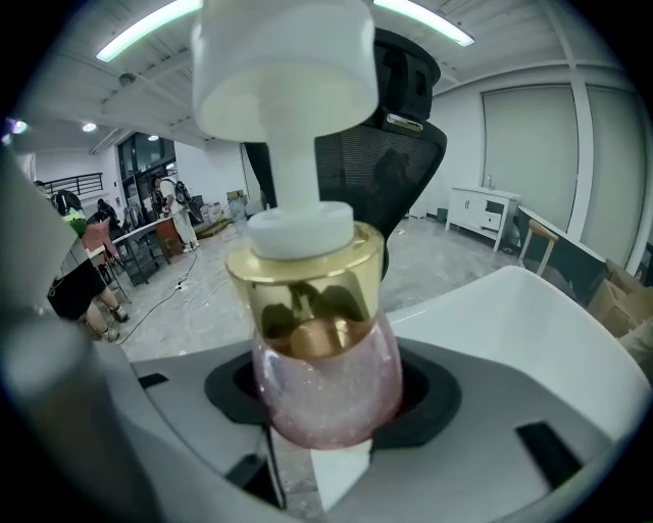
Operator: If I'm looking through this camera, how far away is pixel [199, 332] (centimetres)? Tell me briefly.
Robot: The depth of pixel [199, 332] is 85.6cm.
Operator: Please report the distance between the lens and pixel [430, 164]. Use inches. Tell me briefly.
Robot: In this image, the depth of pixel [430, 164] is roughly 12.2in.
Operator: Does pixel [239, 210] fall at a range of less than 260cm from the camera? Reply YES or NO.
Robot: NO.
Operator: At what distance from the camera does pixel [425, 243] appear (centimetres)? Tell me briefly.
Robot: Pixel [425, 243] sits 180.2cm from the camera.
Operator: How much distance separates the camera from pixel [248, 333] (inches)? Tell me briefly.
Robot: Measured from the camera, pixel [248, 333] is 34.5in away.
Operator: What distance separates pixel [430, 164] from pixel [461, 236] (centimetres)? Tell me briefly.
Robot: The estimated distance from pixel [461, 236] to pixel [430, 164] is 243.5cm.
